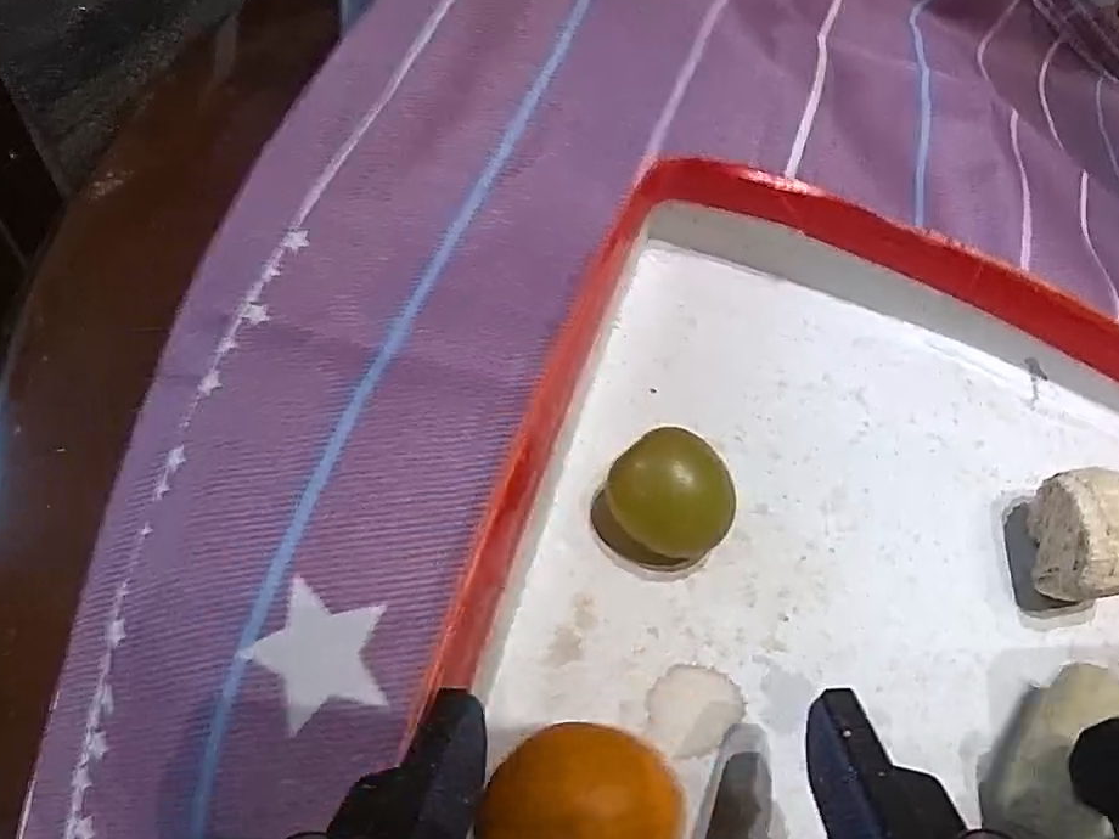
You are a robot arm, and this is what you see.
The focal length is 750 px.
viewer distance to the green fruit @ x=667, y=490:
15 cm
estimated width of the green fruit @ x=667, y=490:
3 cm
